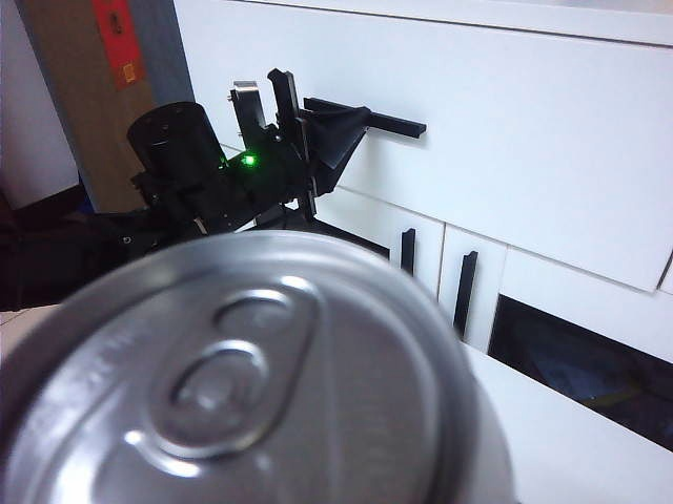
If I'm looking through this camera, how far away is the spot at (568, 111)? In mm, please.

384 millimetres

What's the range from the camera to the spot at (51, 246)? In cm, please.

33.5 centimetres

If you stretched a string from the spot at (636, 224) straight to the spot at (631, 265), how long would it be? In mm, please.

41 millimetres

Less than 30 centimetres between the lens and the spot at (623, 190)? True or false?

False

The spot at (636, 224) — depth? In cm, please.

39.3 centimetres

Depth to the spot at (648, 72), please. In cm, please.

33.6 centimetres

